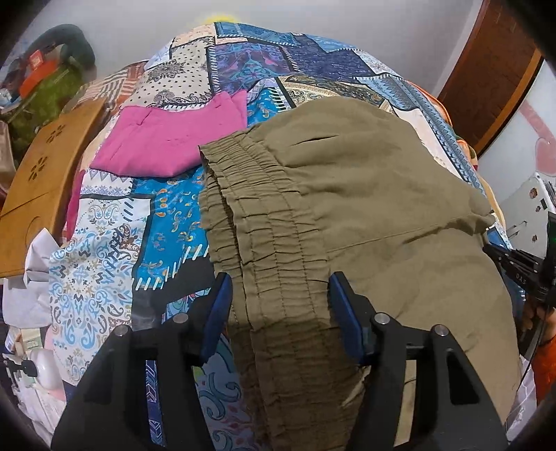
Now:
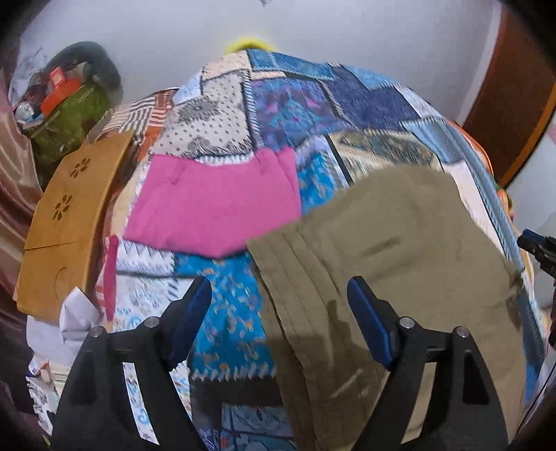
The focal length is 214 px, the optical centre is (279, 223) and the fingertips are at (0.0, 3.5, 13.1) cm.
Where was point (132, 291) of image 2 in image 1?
[92, 212]
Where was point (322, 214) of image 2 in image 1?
[267, 125]
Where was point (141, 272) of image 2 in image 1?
[102, 194]
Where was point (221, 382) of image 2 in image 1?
[162, 288]
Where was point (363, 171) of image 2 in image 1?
[306, 97]
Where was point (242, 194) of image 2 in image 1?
[197, 125]
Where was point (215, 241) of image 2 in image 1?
[170, 162]
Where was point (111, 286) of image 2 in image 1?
[73, 212]
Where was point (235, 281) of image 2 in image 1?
[184, 192]
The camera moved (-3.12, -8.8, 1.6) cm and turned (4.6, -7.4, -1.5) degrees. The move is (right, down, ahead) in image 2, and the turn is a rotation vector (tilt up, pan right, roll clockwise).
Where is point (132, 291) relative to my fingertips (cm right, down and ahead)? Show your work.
In image 1: (92, 212)
Lens distortion: too large to triangulate
Depth by eye ≈ 20.8 cm
Right of the camera ≈ -18.1 cm
Down from the camera ≈ 8.4 cm
Offset = (right, down, depth) − fingertips = (-18.1, 8.4, 20.8) − (0.0, 3.5, 13.1) = (-18.1, 4.9, 7.7) cm
Would the fingertips close on that exact spot? no
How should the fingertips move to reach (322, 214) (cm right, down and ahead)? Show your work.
In image 1: (267, 125)
Lens distortion: too large to triangulate
Depth by eye ≈ 21.5 cm
Right of the camera = (x − centre x) × depth / focal length = (322 − 279) × 21.5 / 214 = 4.3 cm
Down from the camera = (y − centre y) × depth / focal length = (214 − 223) × 21.5 / 214 = -0.9 cm
Offset = (right, down, depth) − fingertips = (4.3, -0.9, 21.5) − (0.0, 3.5, 13.1) = (4.3, -4.4, 8.4) cm
Would the fingertips close on that exact spot? no
